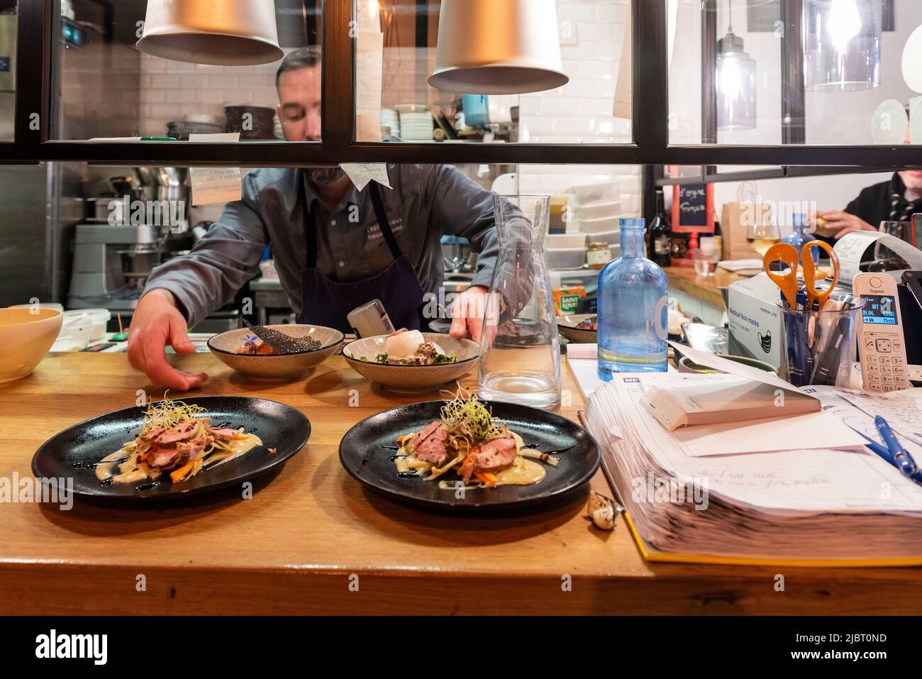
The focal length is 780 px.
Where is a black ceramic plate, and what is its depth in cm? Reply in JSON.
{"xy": [126, 426], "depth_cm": 87.3}
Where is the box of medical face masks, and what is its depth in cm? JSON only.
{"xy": [755, 319], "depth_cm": 105.1}
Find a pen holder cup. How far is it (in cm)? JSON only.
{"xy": [818, 344], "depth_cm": 91.4}
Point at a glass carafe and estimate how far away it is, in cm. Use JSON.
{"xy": [520, 310], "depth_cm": 94.7}
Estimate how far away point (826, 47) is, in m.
1.037
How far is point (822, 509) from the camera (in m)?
0.626
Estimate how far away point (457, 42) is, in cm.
85.4
